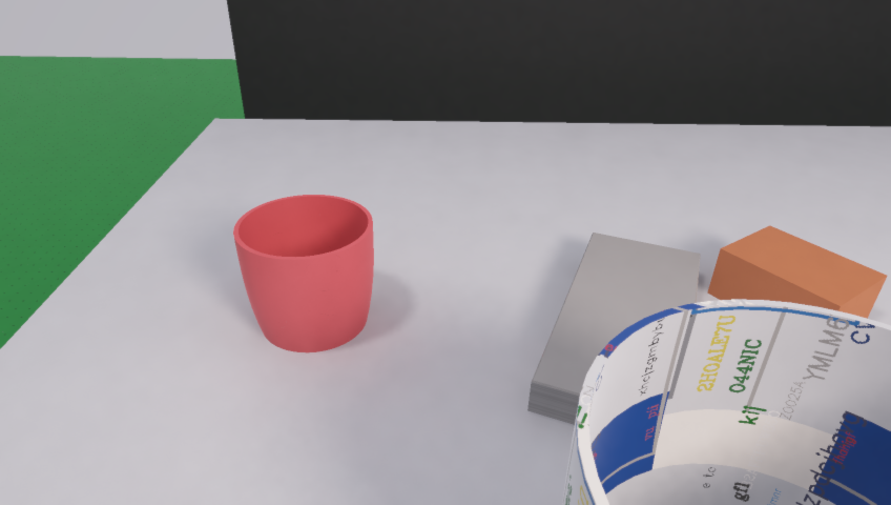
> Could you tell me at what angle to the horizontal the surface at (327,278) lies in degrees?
89
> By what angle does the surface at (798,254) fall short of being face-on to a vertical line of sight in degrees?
0
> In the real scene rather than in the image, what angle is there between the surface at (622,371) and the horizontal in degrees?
90
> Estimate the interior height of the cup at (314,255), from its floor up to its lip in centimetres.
6
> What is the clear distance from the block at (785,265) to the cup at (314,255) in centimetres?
22
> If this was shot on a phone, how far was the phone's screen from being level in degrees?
59
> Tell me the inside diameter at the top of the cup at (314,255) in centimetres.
7
